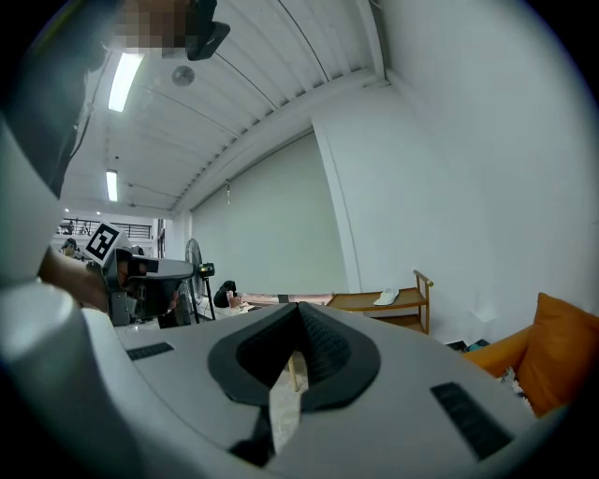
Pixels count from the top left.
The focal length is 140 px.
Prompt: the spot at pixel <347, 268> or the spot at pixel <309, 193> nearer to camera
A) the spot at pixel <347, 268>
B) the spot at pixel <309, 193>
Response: A

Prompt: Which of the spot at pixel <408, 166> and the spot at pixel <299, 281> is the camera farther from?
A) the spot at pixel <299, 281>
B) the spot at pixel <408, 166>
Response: A

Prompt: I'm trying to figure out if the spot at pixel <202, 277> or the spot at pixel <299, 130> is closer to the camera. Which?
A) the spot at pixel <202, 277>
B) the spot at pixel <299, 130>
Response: A

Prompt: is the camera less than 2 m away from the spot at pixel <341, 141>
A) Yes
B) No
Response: A

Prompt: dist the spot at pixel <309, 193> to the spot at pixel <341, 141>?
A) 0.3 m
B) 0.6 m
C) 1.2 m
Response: B

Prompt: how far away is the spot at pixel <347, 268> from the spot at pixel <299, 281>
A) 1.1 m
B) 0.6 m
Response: B

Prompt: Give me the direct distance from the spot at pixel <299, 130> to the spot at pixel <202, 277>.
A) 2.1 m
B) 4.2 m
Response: A

